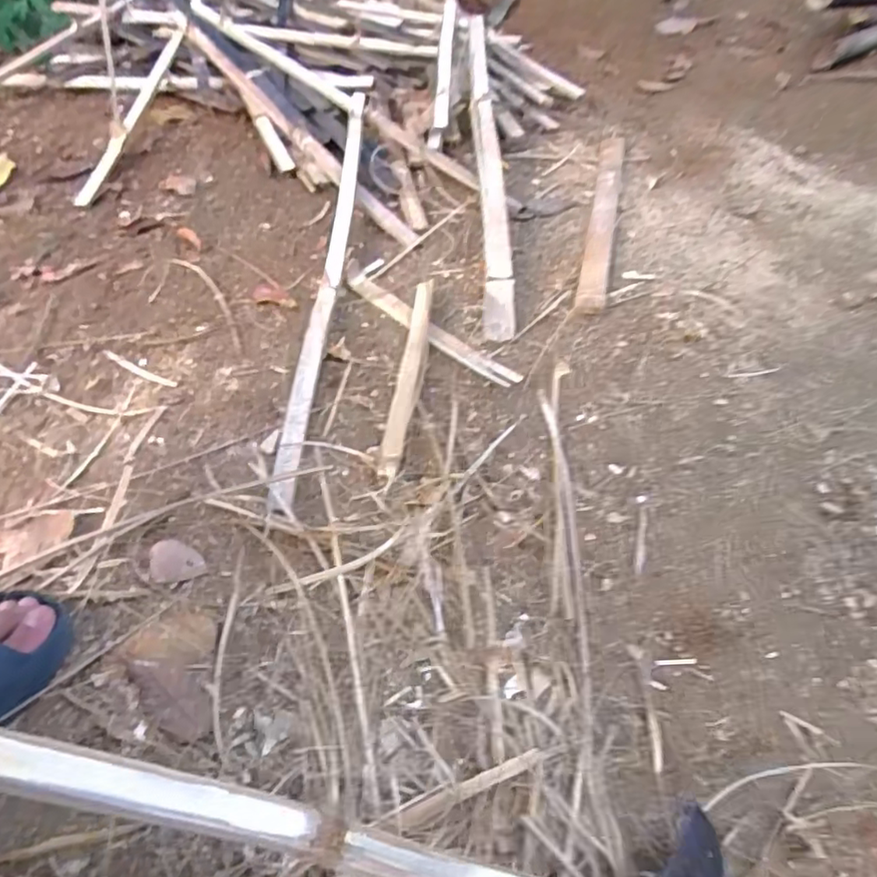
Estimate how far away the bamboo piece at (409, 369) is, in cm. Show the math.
Edges: (433, 280), (387, 482)
True span ≈ 26.6 cm
Span in pixels = √((433 − 387)² + (482 − 280)²) = 207 px
Focal length ≈ 610 px
Depth = focal length × true span ÷ span in pixels = 610 × 26.6 ÷ 207 = 78.4 cm
